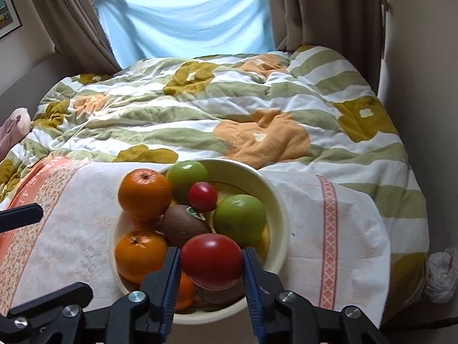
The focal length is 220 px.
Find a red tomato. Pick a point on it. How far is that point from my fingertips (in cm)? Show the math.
Where the fingertips would meet: pixel (212, 259), depth ≈ 12.9 cm
Red tomato: pixel (211, 264), depth ≈ 10.2 cm
Forward = object depth − fingertip depth = 10.2 − 12.9 = -2.7 cm
Right of the fingertips ≈ 0.0 cm
Down from the fingertips ≈ -0.5 cm
Distance = √(forward² + right² + down²) = √((-2.7)² + 0.0² + (-0.5)²) = 2.7 cm
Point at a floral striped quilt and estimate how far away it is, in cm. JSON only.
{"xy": [210, 109], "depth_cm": 72.1}
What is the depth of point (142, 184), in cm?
21.4
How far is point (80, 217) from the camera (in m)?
0.320
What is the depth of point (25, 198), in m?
0.398
